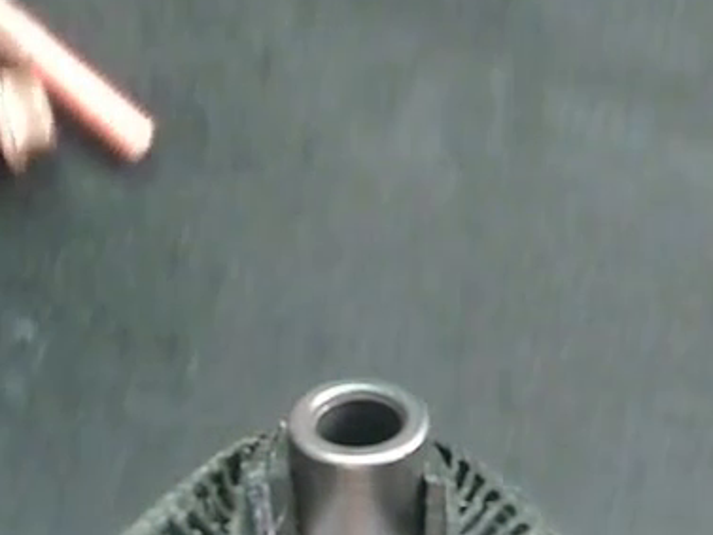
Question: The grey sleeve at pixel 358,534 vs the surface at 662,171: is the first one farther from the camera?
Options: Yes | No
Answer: No

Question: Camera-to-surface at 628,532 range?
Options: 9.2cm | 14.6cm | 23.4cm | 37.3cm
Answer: 23.4cm

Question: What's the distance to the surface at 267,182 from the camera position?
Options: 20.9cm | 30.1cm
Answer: 20.9cm

